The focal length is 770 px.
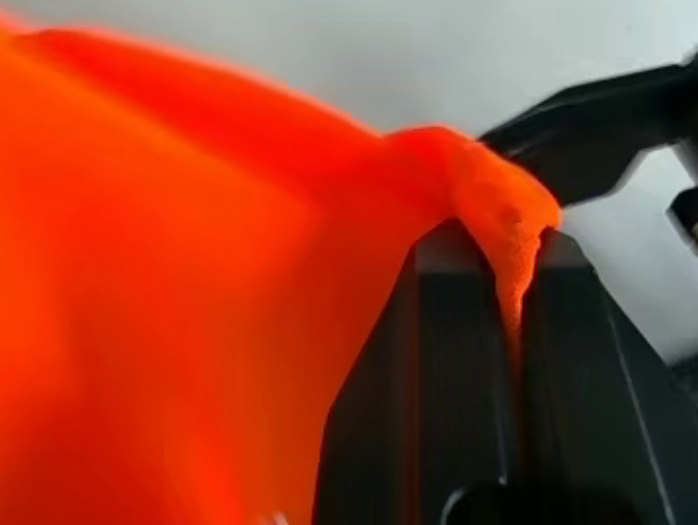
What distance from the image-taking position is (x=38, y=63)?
0.160m

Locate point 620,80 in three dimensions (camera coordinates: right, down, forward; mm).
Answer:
(59, -39, 159)

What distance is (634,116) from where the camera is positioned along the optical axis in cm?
16.2

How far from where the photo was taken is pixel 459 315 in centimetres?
7.0

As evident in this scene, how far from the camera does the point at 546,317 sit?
6.8 cm

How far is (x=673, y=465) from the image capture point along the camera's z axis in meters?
0.060

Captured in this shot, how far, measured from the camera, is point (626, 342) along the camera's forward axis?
67 mm

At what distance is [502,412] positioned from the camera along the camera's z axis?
0.063 m

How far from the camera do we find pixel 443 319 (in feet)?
0.229

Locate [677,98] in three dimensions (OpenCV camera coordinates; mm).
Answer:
(72, -36, 162)

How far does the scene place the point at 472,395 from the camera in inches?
2.50

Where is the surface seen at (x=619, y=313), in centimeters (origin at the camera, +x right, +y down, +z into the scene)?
(2.5, 0.5, 6.9)
